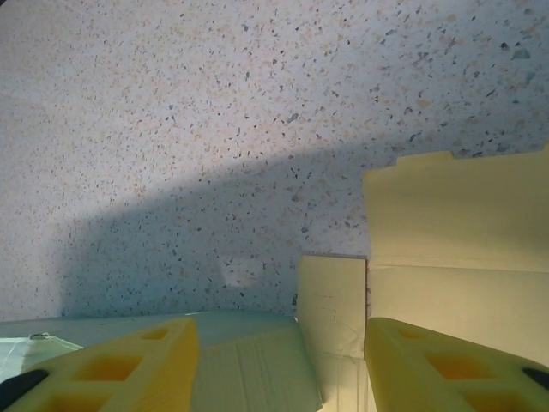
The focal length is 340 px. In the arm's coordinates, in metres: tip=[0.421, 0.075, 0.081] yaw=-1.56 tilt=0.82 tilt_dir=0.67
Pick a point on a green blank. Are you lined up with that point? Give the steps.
Green blank: at (249, 365)
Where the gripper would land if lowered straight down: (364, 306)
Offset right in the picture ≈ -0.034 m
Offset up in the picture ≈ -0.020 m
Picture right, in the arm's axes = (cos(yaw), sin(yaw)) = (cos(-1.56), sin(-1.56)) = (0.011, -1.000)
Picture up, in the arm's axes = (-sin(yaw), cos(yaw)) = (1.000, 0.011)
Move = offset right × picture right + offset up × picture up = -0.034 × (0.011, -1.000) + (-0.020) × (1.000, 0.011) = (-0.020, 0.034) m
Goal = tip + move = (0.421, 0.075) + (-0.020, 0.034) = (0.401, 0.109) m
Distance to move = √((-0.020)² + 0.034²) = 0.039 m
Lined up (within 0.02 m)? 0.039 ≥ 0.02, so no
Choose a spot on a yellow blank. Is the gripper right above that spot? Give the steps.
Yellow blank: at (455, 223)
Where the gripper would land if lowered straight down: (364, 306)
Offset right in the picture ≈ 0.038 m
Offset up in the picture ≈ 0.034 m
Picture right, in the arm's axes = (cos(yaw), sin(yaw)) = (cos(-1.56), sin(-1.56)) = (0.011, -1.000)
Picture up, in the arm's axes = (-sin(yaw), cos(yaw)) = (1.000, 0.011)
Move = offset right × picture right + offset up × picture up = 0.038 × (0.011, -1.000) + 0.034 × (1.000, 0.011) = (0.034, -0.038) m
Goal = tip + move = (0.421, 0.075) + (0.034, -0.038) = (0.455, 0.037) m
Distance to move = √(0.034² + (-0.038)²) = 0.051 m
Lined up (within 0.02 m)? 0.051 ≥ 0.02, so no
